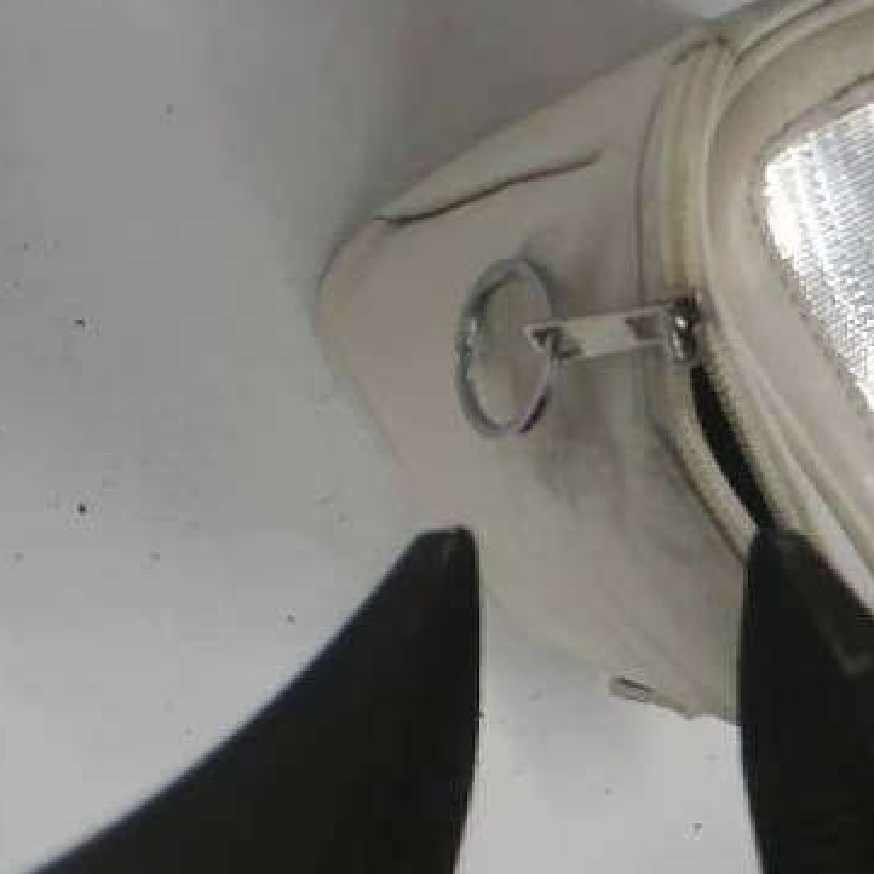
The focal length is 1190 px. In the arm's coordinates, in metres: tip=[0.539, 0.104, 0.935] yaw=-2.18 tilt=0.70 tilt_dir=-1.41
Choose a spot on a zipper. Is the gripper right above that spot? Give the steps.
Zipper: pixel (688, 386)
Going straight down, the gripper lands at: (206, 502)
Offset right in the image ≈ 0.034 m
Offset up in the image ≈ 0.023 m
Image right, in the arm's axes = (cos(yaw), sin(yaw)) = (cos(-2.18), sin(-2.18)) = (-0.572, -0.820)
Image up, in the arm's axes = (-sin(yaw), cos(yaw)) = (0.820, -0.572)
Move = offset right × image right + offset up × image up = 0.034 × (-0.572, -0.820) + 0.023 × (0.820, -0.572) = (-0.001, -0.041) m
Goal = tip + move = (0.539, 0.104) + (-0.001, -0.041) = (0.538, 0.063) m
Distance to move = √((-0.001)² + (-0.041)²) = 0.041 m
Lined up (within 0.02 m)? 0.041 ≥ 0.02, so no
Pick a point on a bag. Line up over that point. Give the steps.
Bag: pixel (599, 591)
Going straight down, the gripper lands at: (206, 502)
Offset right in the image ≈ 0.052 m
Offset up in the image ≈ -0.013 m
Image right, in the arm's axes = (cos(yaw), sin(yaw)) = (cos(-2.18), sin(-2.18)) = (-0.572, -0.820)
Image up, in the arm's axes = (-sin(yaw), cos(yaw)) = (0.820, -0.572)
Move = offset right × image right + offset up × image up = 0.052 × (-0.572, -0.820) + (-0.013) × (0.820, -0.572) = (-0.040, -0.035) m
Goal = tip + move = (0.539, 0.104) + (-0.040, -0.035) = (0.499, 0.069) m
Distance to move = √((-0.040)² + (-0.035)²) = 0.053 m
Lined up already (within 0.02 m)? 0.053 ≥ 0.02, so no
